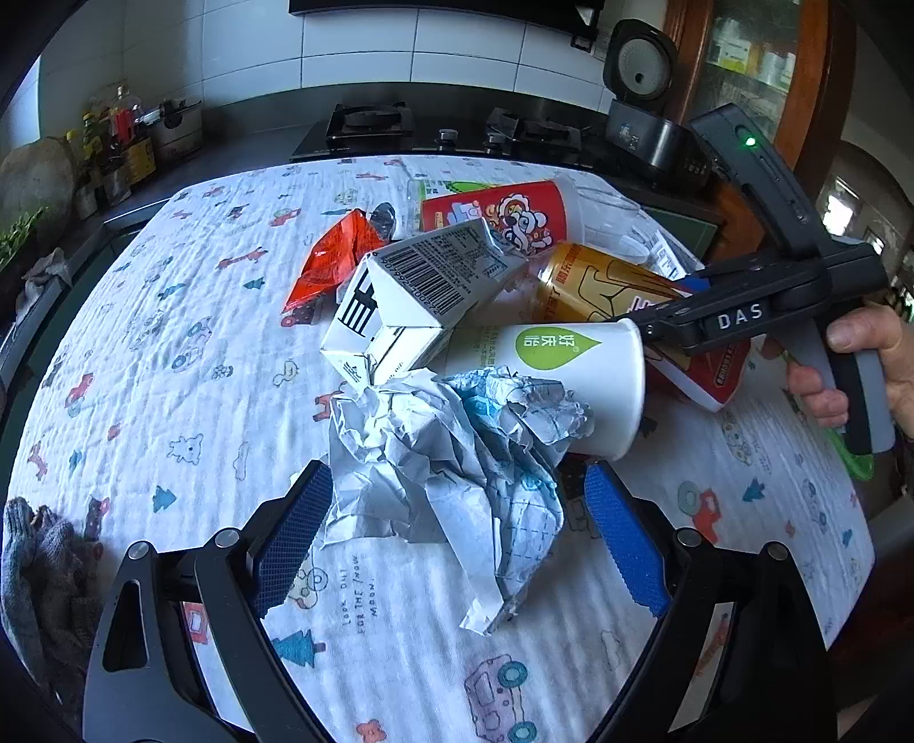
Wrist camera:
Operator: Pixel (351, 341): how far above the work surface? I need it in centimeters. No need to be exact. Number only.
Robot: 6
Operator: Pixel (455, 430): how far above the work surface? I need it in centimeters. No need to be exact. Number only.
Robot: 6
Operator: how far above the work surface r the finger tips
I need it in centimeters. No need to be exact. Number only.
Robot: 4
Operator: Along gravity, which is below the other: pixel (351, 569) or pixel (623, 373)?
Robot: pixel (351, 569)
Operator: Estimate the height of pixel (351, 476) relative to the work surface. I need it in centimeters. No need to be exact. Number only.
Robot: 3
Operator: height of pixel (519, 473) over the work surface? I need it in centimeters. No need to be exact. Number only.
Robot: 4
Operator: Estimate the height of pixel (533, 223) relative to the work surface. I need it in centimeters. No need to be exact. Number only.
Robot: 6
